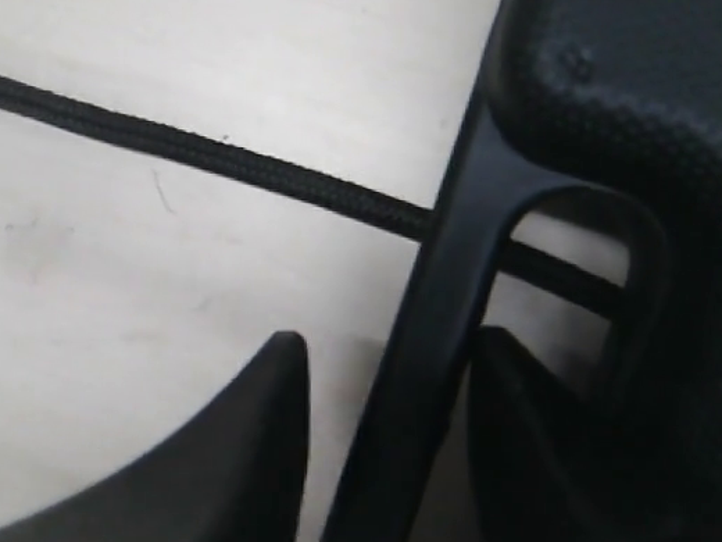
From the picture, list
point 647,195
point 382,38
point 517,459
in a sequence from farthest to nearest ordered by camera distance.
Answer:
point 382,38
point 647,195
point 517,459

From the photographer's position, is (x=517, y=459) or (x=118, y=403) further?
(x=118, y=403)

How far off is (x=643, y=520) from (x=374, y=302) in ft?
0.317

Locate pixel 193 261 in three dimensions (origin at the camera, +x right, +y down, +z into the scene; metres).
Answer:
(-0.039, -0.002, 0.160)

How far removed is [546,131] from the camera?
9.9 cm

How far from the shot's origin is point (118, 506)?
66 millimetres

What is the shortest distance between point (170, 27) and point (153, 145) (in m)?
0.029

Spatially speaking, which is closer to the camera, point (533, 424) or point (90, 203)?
point (533, 424)

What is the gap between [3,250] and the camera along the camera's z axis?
6.50 inches

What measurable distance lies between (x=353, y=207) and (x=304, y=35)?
0.042 meters

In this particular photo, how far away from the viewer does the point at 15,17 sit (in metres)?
0.164

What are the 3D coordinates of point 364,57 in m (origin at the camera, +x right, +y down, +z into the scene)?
(0.001, -0.049, 0.154)

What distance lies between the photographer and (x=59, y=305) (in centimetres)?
16.4

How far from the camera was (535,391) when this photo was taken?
93 millimetres

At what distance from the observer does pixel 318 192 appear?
15.3 centimetres

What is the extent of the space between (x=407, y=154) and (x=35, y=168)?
0.089 metres

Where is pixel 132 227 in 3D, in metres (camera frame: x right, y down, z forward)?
(-0.054, -0.010, 0.161)

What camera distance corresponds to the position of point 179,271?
160 millimetres

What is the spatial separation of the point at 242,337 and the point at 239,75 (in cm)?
6.1

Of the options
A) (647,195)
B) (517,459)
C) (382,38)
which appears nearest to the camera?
(517,459)

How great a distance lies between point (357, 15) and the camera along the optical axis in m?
0.155

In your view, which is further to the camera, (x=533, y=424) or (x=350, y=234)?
(x=350, y=234)

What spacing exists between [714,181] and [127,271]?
125 millimetres
